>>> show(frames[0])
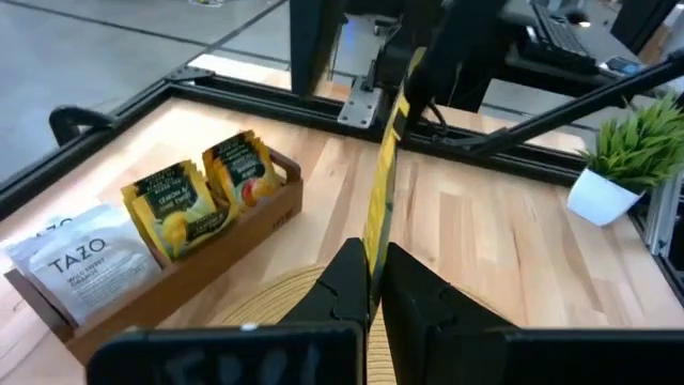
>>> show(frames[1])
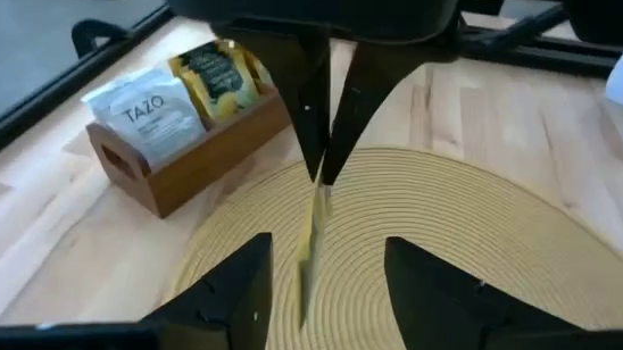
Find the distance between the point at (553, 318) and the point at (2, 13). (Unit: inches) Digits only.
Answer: 139.6
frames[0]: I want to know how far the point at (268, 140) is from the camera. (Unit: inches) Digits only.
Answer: 20.1
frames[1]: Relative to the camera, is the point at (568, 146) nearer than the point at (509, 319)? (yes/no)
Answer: No
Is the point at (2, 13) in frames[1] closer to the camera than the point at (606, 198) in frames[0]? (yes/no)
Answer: No
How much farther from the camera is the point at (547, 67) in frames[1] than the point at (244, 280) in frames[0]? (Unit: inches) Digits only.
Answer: 7.3
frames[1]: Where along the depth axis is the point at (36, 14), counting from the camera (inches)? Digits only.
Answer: 101.1
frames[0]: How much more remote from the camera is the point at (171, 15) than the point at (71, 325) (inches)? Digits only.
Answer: 116.9
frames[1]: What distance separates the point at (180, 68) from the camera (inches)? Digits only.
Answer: 12.3
